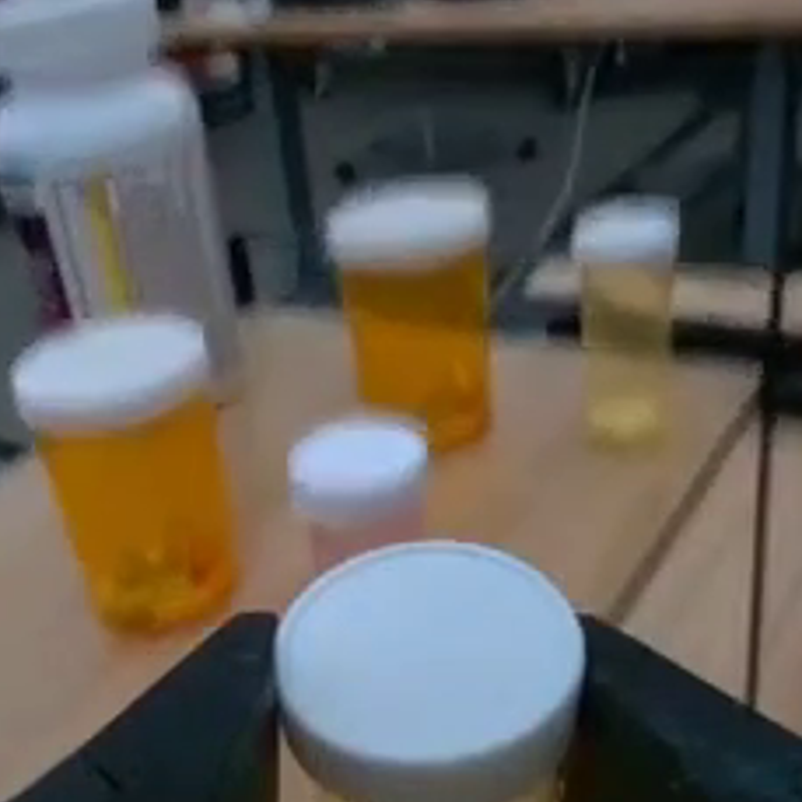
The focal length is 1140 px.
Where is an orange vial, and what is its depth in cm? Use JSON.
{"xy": [404, 229], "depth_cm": 31.1}
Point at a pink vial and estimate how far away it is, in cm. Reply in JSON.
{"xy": [358, 457], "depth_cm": 21.4}
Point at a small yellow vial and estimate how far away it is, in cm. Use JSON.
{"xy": [117, 379], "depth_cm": 25.0}
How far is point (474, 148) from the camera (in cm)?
368.2
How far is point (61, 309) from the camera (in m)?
0.351
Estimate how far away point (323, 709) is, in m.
0.097
